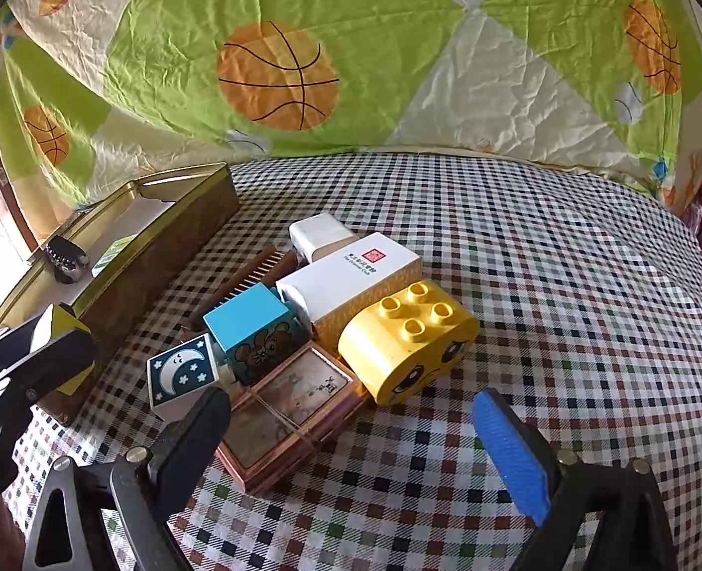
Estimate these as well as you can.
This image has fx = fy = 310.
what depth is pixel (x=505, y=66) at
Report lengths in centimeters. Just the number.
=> 26.1
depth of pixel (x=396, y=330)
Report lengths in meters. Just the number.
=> 0.121
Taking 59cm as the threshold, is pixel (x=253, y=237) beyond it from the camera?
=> No.
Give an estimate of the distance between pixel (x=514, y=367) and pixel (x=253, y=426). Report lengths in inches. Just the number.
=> 5.2
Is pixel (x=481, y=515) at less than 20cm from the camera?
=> Yes.
